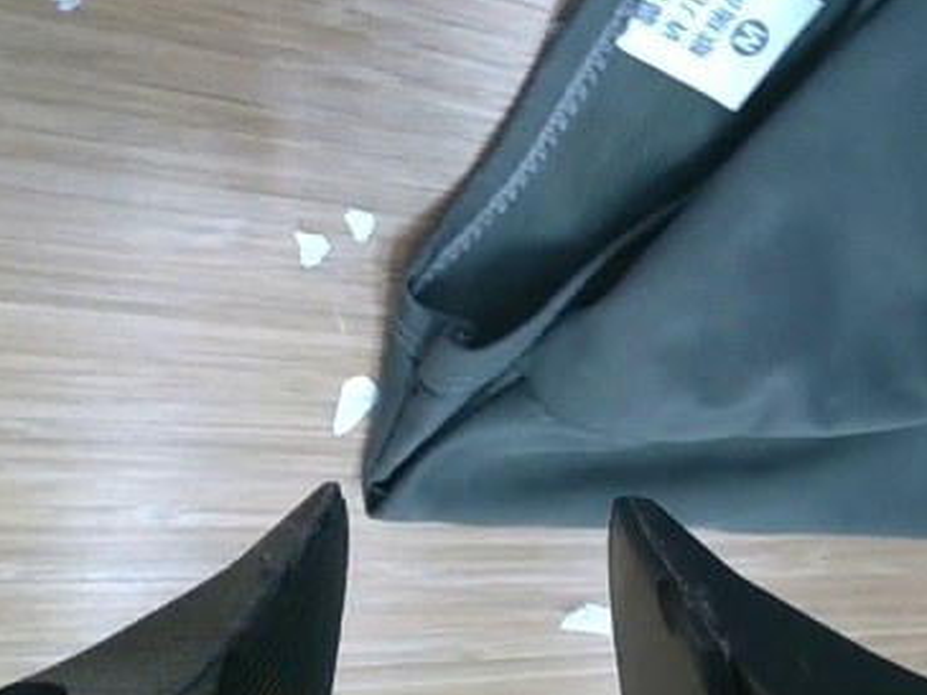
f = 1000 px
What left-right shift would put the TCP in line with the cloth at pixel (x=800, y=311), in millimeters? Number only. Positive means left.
-73
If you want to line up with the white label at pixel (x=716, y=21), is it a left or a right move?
right
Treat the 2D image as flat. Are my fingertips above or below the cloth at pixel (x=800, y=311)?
below
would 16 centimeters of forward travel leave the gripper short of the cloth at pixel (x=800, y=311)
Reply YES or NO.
NO
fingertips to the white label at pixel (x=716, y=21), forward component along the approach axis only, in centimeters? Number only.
8.6
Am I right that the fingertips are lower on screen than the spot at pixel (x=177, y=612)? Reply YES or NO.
NO
